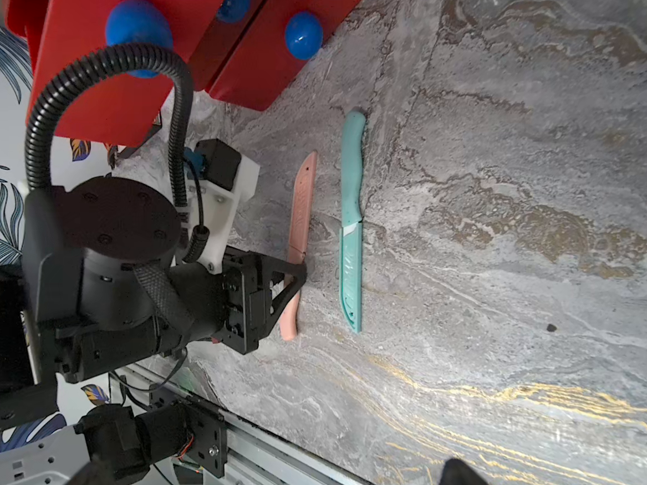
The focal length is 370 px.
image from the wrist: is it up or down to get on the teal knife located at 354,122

up

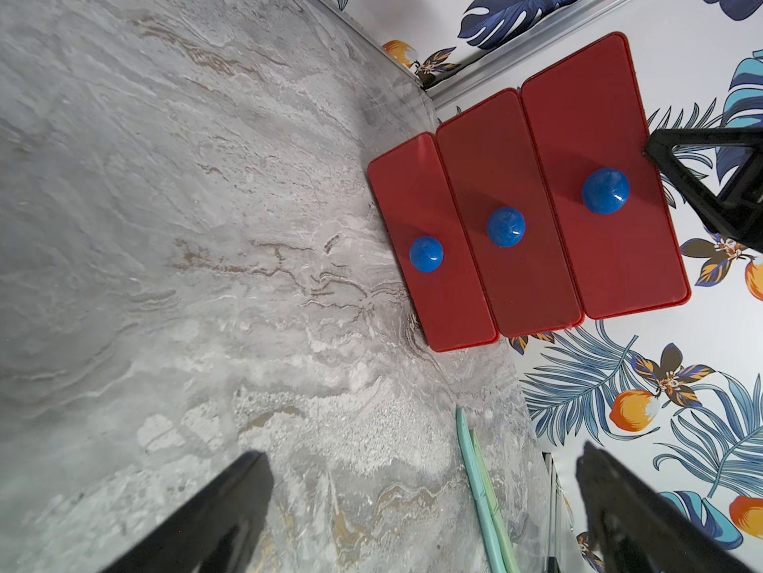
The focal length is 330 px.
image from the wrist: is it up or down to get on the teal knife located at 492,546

down

